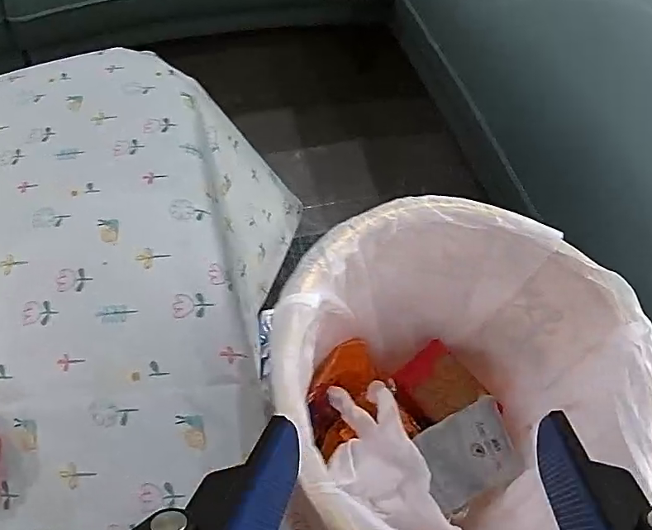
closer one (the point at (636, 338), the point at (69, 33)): point at (636, 338)
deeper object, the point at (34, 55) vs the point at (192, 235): point at (34, 55)
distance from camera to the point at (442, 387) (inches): 16.4
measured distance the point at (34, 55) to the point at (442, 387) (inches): 31.8
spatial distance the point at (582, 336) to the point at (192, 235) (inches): 10.9
